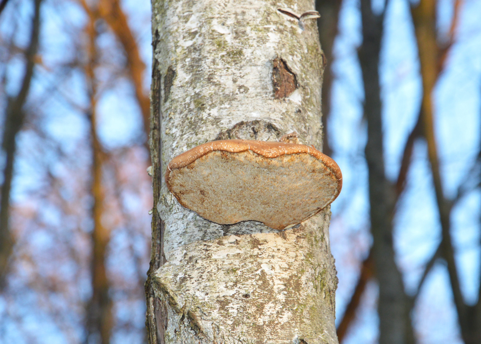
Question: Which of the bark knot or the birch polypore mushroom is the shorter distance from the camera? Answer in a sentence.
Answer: The birch polypore mushroom is closer to the camera.

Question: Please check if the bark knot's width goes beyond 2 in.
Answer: no

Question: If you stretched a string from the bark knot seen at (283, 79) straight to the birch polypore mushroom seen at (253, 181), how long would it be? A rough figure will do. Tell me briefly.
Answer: Looks like 5 in.

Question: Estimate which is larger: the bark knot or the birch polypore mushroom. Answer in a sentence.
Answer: The birch polypore mushroom is bigger.

